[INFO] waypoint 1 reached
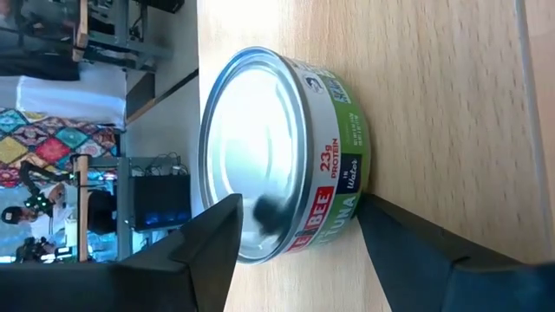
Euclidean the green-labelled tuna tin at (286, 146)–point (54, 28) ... 3.92 meters.
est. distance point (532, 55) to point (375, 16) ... 0.05 meters.
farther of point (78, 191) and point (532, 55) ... Point (78, 191).
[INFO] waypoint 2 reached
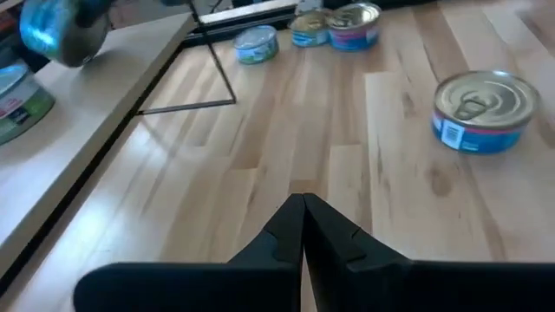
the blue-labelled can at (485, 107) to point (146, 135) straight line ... 0.46 meters.
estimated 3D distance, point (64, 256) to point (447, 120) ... 0.45 meters.
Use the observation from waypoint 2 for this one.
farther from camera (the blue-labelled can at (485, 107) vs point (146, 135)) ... Point (146, 135).
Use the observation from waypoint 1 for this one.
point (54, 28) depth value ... 2.90 meters.
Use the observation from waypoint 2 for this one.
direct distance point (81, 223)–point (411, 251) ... 0.39 meters.
